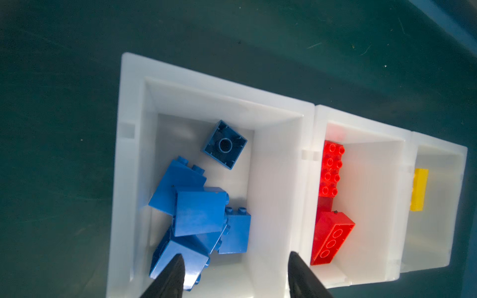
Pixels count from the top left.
From the camera's view, would pushing the small red plastic lego brick located at (333, 227) on its left side make it slide toward the blue lego located at (226, 143)?
Answer:
no
If you cut the photo vertically between the small red plastic lego brick located at (333, 227) and the blue brick located at (201, 204), would the blue brick located at (201, 204) be on the right-hand piece?
Answer:
no
With image rows numbered from the top starting at zero, is the row number of the blue lego located at (226, 143) larger than that of the small red plastic lego brick located at (333, 227)?
Answer:
no
If the robot collected items in top-down order as shown in the photo, which of the blue lego located at (226, 143) or the small red plastic lego brick located at (333, 227) would be collected earlier?
Answer:
the blue lego
